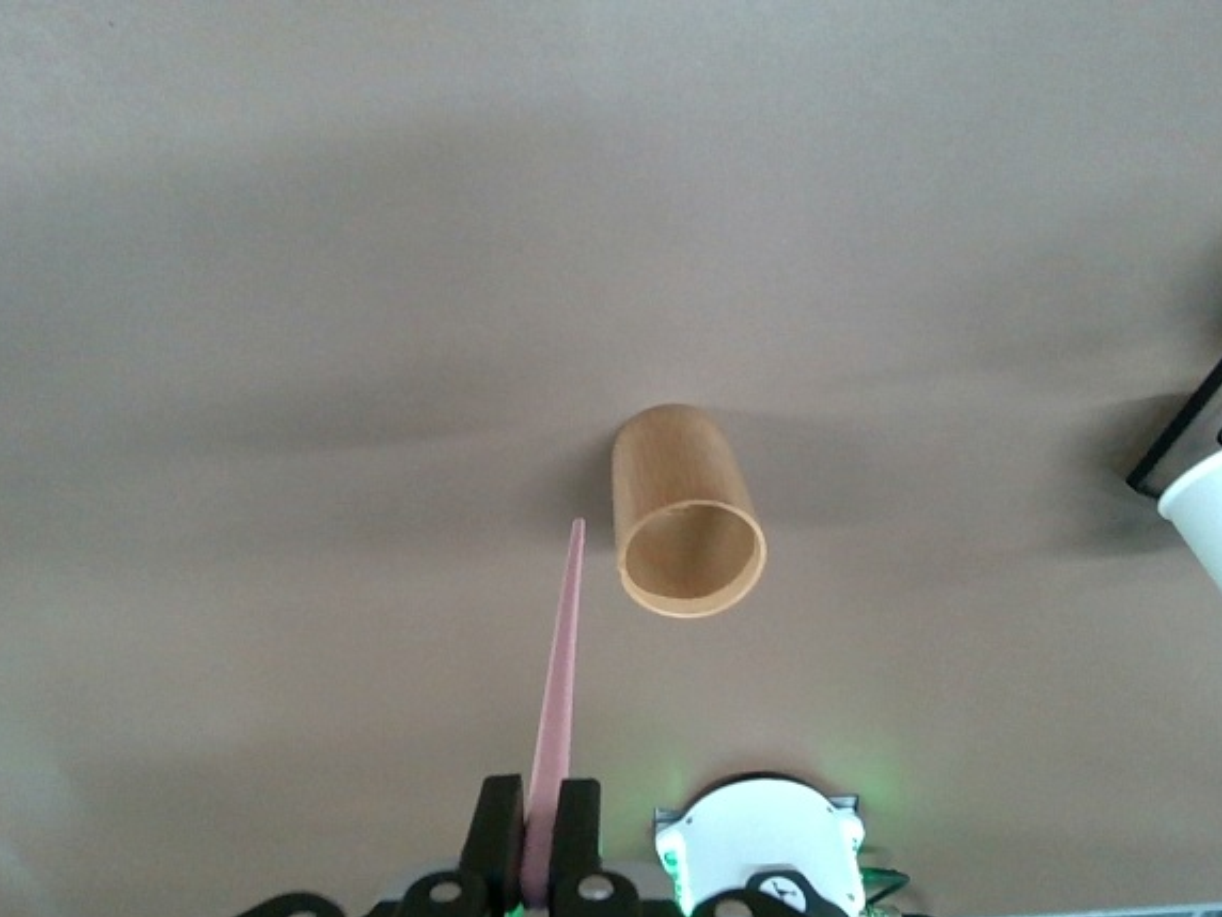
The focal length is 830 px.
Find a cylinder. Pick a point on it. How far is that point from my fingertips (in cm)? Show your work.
Where the fingertips would meet: at (542, 817), depth ~ 16.4 cm
Cylinder: at (688, 535), depth ~ 53.5 cm
Ahead = object depth - fingertip depth = 53.5 - 16.4 = 37.1 cm
Right of the fingertips ~ 7.0 cm
Down from the fingertips ~ -4.7 cm
Total distance = sqrt(ahead**2 + right**2 + down**2) = sqrt(37.1**2 + 7.0**2 + (-4.7)**2) = 38.0 cm
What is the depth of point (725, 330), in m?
0.519
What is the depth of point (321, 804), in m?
0.753
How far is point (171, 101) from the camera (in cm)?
45.1
